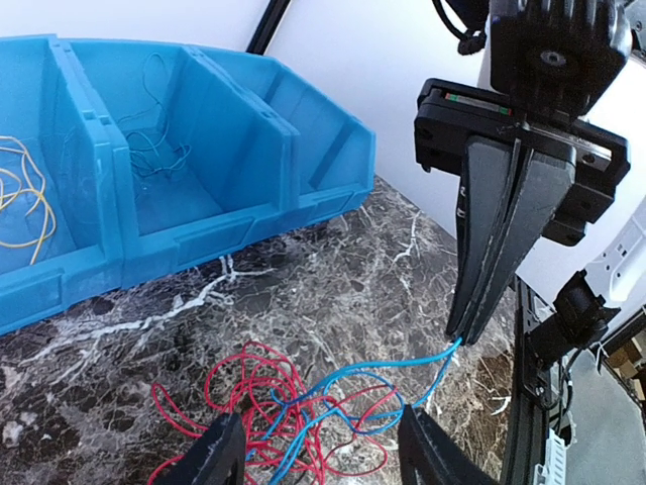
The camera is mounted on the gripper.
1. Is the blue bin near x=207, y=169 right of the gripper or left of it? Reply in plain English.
Horizontally, the blue bin near x=207, y=169 is offset from the gripper to the left.
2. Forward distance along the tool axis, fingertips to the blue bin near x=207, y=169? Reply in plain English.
The axial distance from the jaws to the blue bin near x=207, y=169 is 27.8cm.
